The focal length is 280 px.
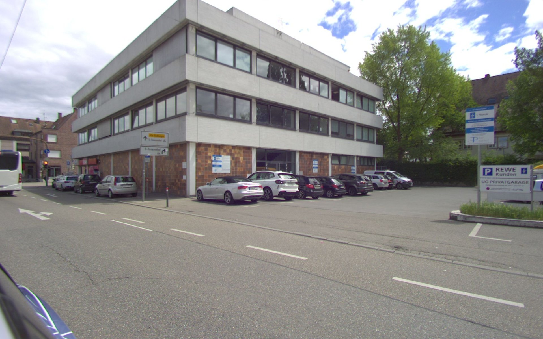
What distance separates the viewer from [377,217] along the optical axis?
952 cm

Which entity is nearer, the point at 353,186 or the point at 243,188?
the point at 243,188

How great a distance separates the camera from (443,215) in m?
10.2

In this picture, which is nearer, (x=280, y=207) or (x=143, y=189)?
(x=280, y=207)

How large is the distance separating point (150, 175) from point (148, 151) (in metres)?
6.90

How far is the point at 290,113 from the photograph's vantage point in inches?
1005

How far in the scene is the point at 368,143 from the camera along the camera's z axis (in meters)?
35.0

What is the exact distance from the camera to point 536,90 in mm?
26967

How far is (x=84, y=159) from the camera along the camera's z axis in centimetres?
3750

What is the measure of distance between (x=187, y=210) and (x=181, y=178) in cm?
663

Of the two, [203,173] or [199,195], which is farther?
[203,173]

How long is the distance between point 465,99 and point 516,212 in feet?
175

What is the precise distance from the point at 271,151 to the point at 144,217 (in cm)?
1551

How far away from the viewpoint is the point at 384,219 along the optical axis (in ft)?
29.9

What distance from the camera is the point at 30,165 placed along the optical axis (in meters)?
57.5

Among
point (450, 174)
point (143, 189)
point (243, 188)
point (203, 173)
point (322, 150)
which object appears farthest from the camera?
point (450, 174)

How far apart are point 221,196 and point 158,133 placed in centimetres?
827

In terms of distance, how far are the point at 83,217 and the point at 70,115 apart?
61.4 metres

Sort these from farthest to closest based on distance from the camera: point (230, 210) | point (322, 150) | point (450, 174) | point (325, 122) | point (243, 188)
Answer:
point (450, 174) > point (325, 122) > point (322, 150) > point (243, 188) > point (230, 210)

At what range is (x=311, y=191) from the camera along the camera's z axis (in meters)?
17.6

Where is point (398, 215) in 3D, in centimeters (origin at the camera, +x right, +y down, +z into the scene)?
(456, 160, 986)

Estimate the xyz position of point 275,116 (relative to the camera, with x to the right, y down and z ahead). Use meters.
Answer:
(0.83, -4.98, 27.60)

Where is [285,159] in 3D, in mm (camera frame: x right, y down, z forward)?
(1947, -912, 29862)
